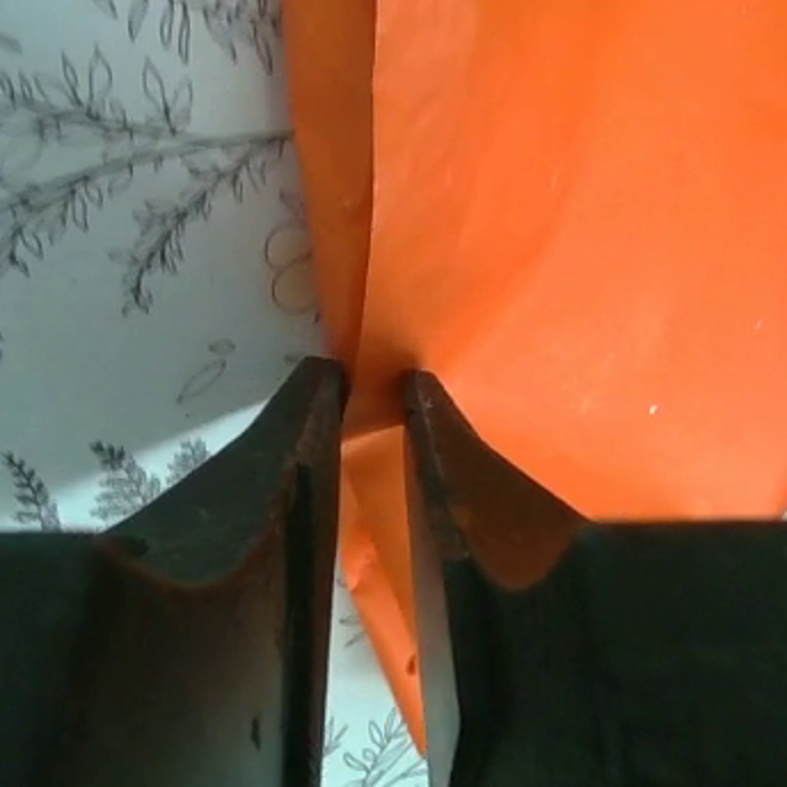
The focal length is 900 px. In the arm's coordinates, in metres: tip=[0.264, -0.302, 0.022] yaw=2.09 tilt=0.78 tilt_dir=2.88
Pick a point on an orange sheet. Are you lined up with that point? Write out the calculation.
Orange sheet: pixel (669, 10)
Spot straight below the gripper: (361, 376)
Error right in the image ~ 0.069 m
Error up in the image ~ 0.057 m
Image right, in the arm's axes = (cos(yaw), sin(yaw)) = (cos(2.09), sin(2.09)) = (-0.496, 0.868)
Image up, in the arm's axes = (-sin(yaw), cos(yaw)) = (-0.868, -0.496)
Move = error right * image right + error up * image up = 0.069 * (-0.496, 0.868) + 0.057 * (-0.868, -0.496) = (-0.084, 0.032) m
Goal = tip + move = (0.264, -0.302) + (-0.084, 0.032) = (0.180, -0.270) m
Distance to move = sqrt((-0.084)**2 + 0.032**2) = 0.090 m
Lined up (within 0.02 m)? 0.090 >= 0.02, so no
